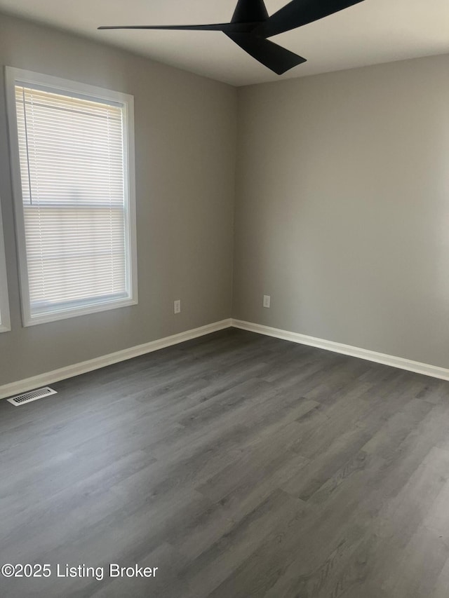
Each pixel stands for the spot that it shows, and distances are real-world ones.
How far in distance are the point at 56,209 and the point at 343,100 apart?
2517 millimetres

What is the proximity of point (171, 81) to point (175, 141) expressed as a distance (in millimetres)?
479

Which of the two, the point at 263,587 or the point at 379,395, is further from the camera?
the point at 379,395

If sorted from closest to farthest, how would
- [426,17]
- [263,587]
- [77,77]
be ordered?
[263,587] → [426,17] → [77,77]

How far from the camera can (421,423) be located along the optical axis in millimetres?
2857

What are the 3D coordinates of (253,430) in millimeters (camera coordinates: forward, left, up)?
(2717, -175, -793)

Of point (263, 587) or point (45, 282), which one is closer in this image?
point (263, 587)

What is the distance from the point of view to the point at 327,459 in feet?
8.00

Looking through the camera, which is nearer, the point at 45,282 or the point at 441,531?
the point at 441,531

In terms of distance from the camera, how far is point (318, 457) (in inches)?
96.7

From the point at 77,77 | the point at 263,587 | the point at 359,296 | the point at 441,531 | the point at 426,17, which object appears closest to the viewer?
the point at 263,587

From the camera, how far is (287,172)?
4.29m

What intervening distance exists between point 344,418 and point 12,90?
2954 mm

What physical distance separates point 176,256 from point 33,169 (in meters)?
1.52

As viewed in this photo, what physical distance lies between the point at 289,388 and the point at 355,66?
8.65 ft

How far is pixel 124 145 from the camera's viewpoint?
140 inches

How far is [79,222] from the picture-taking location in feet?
11.1

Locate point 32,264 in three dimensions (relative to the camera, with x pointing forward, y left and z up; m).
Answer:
(3.11, 1.32, 0.24)

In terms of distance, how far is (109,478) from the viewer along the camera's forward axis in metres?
2.23

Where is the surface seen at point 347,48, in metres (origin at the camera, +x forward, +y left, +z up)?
(3.21, -0.87, 1.78)

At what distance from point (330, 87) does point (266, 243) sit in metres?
1.51

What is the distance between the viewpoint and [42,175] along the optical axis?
121 inches

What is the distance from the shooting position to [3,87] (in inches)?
110
